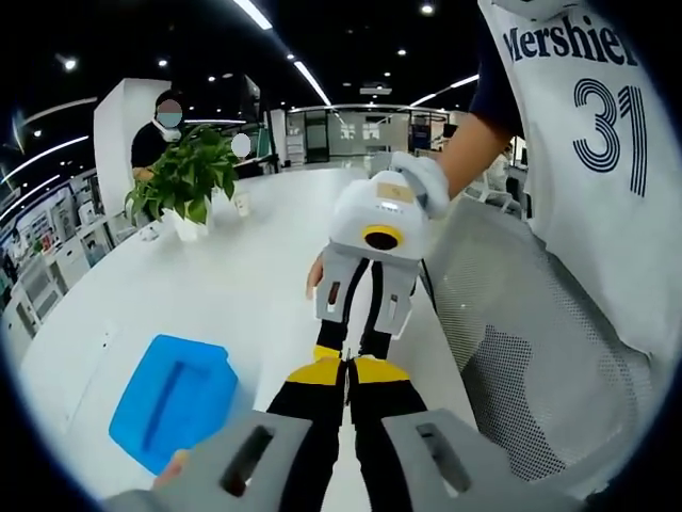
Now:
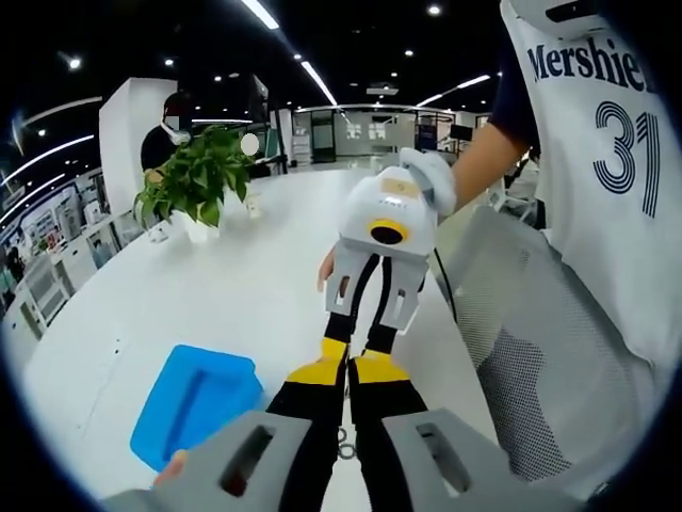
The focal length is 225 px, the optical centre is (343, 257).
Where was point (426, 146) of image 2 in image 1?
[420, 146]
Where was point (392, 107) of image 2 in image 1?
[386, 107]
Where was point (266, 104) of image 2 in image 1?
[258, 104]
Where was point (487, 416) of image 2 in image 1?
[469, 414]
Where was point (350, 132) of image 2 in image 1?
[343, 132]
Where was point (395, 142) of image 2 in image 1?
[389, 142]
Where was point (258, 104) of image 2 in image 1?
[249, 104]
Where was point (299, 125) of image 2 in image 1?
[293, 125]
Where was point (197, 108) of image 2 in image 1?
[191, 108]
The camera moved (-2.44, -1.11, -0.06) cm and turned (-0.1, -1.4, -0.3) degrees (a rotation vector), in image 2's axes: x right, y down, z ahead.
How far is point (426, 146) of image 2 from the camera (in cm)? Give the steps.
Same point in image 1: (420, 146)
Lens distortion: too large to triangulate
Estimated depth ≈ 514.2 cm
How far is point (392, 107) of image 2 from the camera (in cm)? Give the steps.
Same point in image 1: (386, 107)
Lens distortion: too large to triangulate
Estimated depth ≈ 494.7 cm
